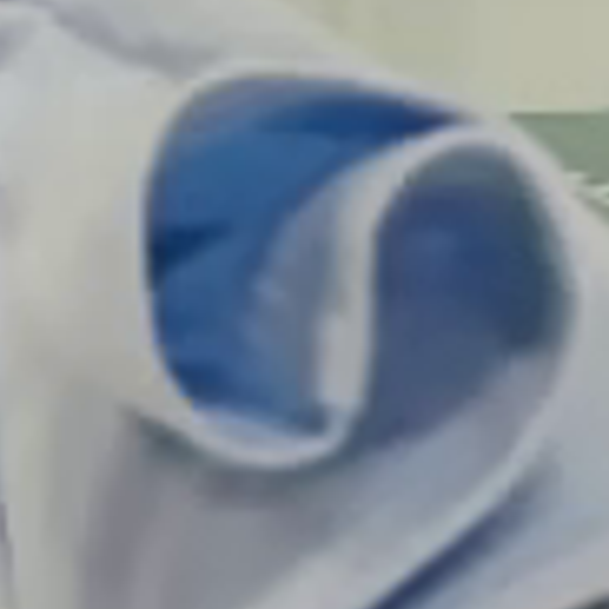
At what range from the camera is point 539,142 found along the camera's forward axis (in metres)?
0.402

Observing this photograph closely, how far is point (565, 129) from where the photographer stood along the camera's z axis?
400 millimetres

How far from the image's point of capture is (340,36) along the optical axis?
42.1 centimetres

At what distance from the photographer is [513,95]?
0.405 meters
